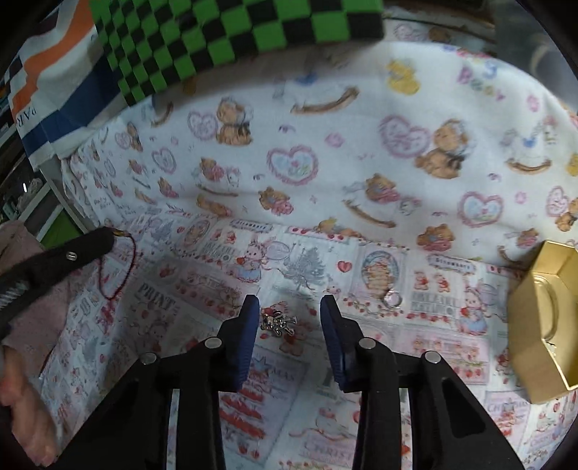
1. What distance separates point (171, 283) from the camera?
16.9 cm
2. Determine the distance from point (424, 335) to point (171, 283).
19.5 cm
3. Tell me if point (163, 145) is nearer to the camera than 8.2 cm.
No
